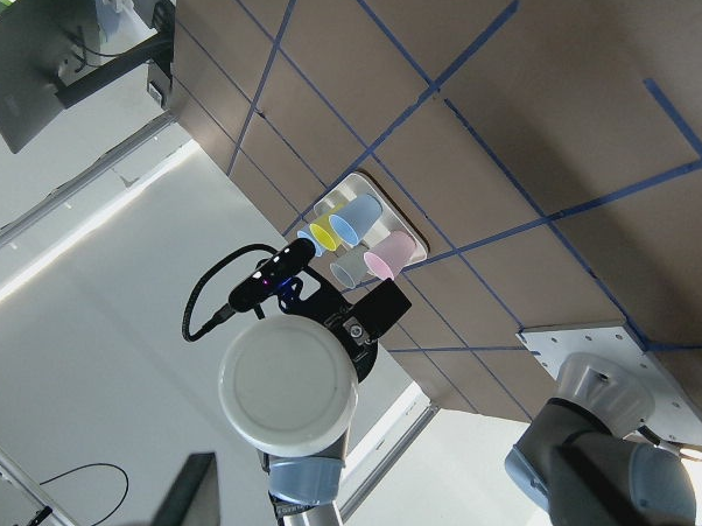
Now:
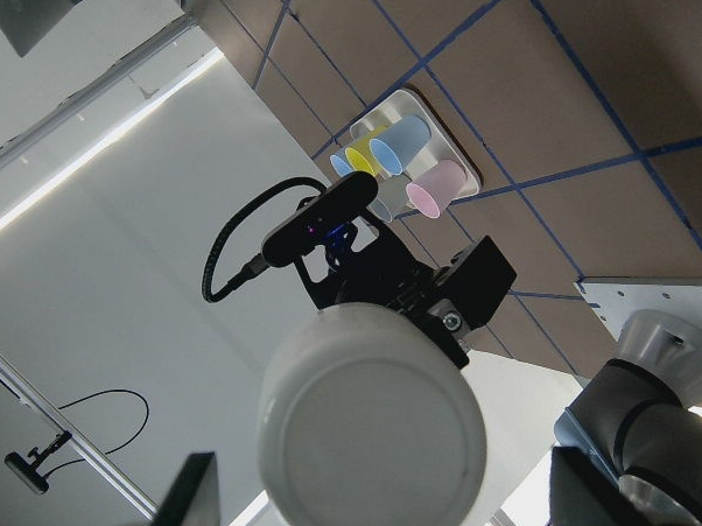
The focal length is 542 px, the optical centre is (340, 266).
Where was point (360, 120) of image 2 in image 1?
[322, 200]
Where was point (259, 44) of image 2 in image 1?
[231, 137]
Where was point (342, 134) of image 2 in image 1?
[307, 212]
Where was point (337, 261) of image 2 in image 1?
[287, 307]
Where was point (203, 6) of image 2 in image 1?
[181, 106]
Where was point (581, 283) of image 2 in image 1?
[521, 334]
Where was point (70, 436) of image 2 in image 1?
[50, 511]
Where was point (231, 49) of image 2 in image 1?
[207, 142]
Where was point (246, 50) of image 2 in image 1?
[220, 142]
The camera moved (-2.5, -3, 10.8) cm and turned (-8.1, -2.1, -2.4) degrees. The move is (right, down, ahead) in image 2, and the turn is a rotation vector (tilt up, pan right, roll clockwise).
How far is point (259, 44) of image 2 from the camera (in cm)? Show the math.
Match in image 1: (231, 137)
Lens distortion: small
Without the rotation = (231, 137) rotated by (8.1, 2.1, 2.4) degrees = (254, 50)
Disparity in y = 50 - 44 = 6 px, too small to triangulate
Estimated depth: about 120.4 cm
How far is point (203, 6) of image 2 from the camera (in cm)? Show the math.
Match in image 1: (181, 106)
Lens distortion: small
Without the rotation = (181, 106) rotated by (8.1, 2.1, 2.4) degrees = (203, 14)
Disparity in y = 14 - 6 = 8 px, too small to triangulate
Estimated depth: about 129.4 cm
